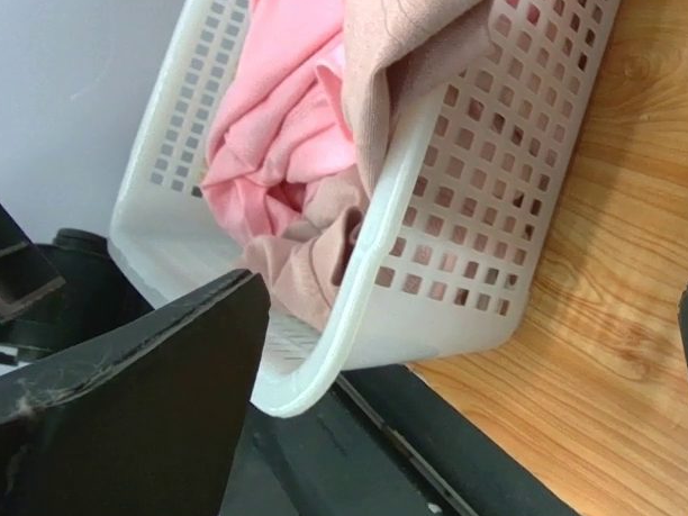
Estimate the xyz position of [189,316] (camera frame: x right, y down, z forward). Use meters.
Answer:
(-0.024, 0.009, 0.124)

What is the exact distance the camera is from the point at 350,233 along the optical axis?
11.29 inches

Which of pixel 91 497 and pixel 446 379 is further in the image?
pixel 446 379

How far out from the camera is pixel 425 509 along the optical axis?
323 mm

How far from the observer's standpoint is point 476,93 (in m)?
0.237

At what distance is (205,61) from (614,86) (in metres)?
0.311

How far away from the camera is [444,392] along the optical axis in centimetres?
33.3

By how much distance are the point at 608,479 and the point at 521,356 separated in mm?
66

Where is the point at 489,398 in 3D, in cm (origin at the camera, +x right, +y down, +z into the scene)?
(6.3, 6.0, 30.8)

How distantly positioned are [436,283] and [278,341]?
0.083m

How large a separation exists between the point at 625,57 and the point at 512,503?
0.187m

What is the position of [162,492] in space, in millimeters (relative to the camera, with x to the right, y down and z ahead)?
(-26, 34, 115)

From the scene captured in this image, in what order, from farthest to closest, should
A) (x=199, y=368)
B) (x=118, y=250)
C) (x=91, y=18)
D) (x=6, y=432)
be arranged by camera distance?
(x=91, y=18), (x=118, y=250), (x=199, y=368), (x=6, y=432)

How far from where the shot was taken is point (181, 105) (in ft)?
1.679

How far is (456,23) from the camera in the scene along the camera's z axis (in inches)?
7.40

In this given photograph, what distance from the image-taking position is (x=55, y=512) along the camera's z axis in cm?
8.8

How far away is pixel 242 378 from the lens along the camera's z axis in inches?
5.82

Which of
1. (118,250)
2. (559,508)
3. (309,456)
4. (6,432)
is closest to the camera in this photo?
(6,432)

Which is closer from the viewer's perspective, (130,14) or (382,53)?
(382,53)

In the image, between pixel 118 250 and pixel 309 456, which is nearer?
pixel 309 456

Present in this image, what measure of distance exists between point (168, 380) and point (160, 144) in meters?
0.420

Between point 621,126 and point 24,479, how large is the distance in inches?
10.05

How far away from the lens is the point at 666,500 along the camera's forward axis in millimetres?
223
